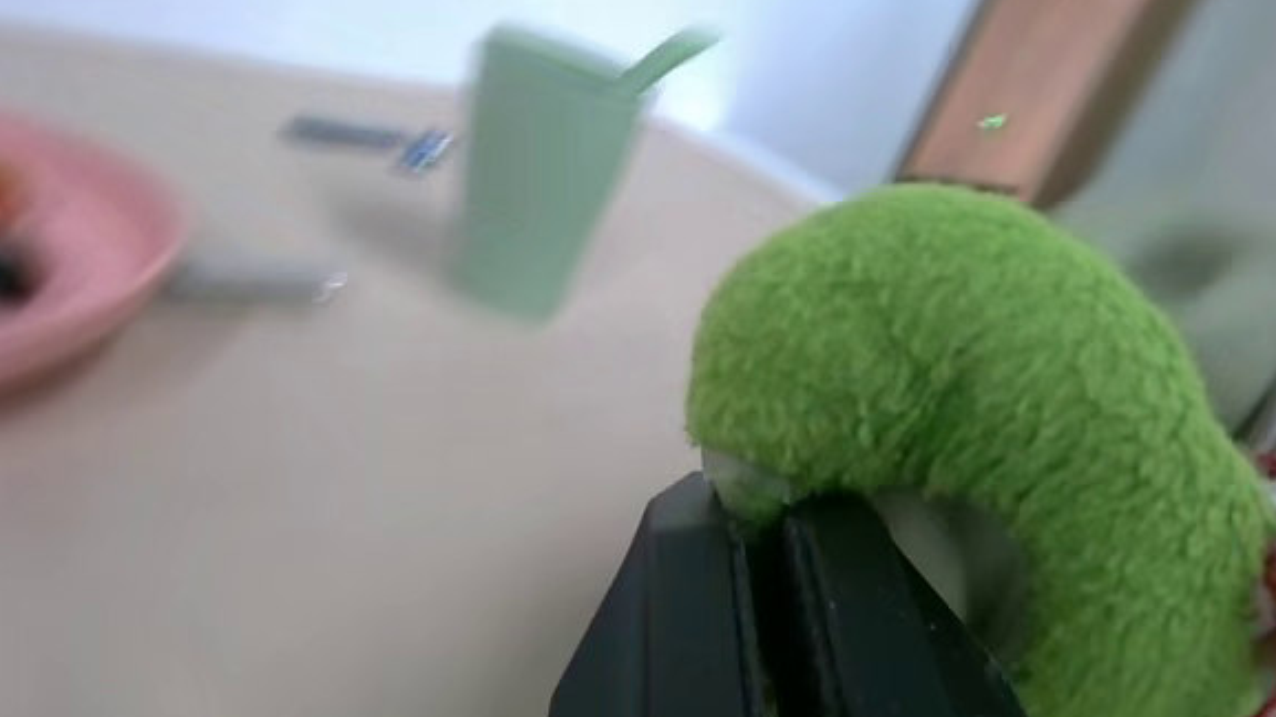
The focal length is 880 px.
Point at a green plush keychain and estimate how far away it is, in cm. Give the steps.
Pixel: (923, 350)
Edges: (821, 211), (1256, 652)
Size in pixels = √((1256 − 821)² + (652 − 211)²) = 619 px
True size ≈ 5.9 cm
Depth = focal length × true size ÷ size in pixels = 880 × 5.9 ÷ 619 = 8.4 cm
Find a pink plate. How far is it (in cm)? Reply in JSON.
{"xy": [102, 237], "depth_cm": 28.4}
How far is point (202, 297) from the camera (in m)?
0.306
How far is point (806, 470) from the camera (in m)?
0.081
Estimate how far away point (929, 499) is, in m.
0.084
